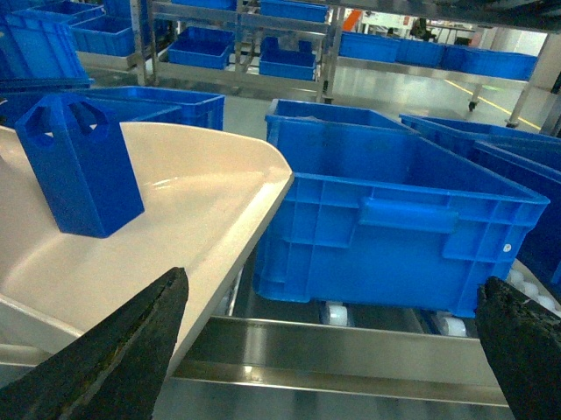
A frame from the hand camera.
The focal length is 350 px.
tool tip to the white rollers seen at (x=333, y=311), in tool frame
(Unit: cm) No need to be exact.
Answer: 4 to the right / 25 down / 24 forward
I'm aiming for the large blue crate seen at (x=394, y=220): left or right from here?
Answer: right
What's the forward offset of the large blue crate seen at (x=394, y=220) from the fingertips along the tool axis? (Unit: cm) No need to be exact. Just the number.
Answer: 25
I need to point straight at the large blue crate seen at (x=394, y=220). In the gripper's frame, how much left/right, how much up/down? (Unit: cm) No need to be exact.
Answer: 10 to the right / 12 down
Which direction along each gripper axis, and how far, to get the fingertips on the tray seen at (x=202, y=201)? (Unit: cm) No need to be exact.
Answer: 8 to the left / 7 down / 19 forward
